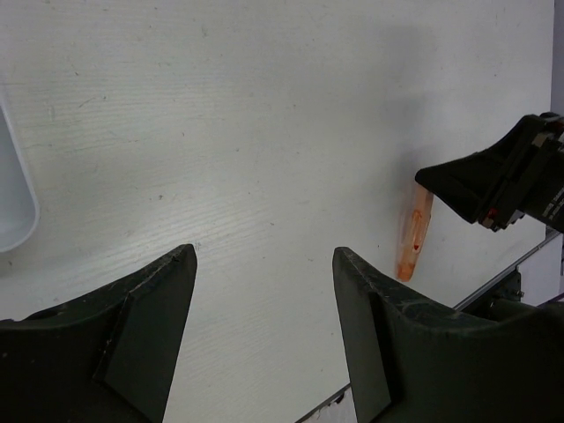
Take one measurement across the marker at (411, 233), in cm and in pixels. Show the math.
Actual size ≈ 2.4 cm
Opposite edges: (403, 231), (425, 237)
Apparent size = √((425 - 403)² + (237 - 231)²) = 23 px
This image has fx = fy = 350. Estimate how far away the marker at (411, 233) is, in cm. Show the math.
Depth = focal length · actual size / apparent size = 350 · 2.4 / 23 = 36.5 cm
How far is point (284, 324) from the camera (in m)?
0.311
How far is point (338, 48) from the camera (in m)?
0.306
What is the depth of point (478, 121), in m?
0.452
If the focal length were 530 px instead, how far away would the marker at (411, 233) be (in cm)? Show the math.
Depth = focal length · actual size / apparent size = 530 · 2.4 / 23 = 55.3 cm
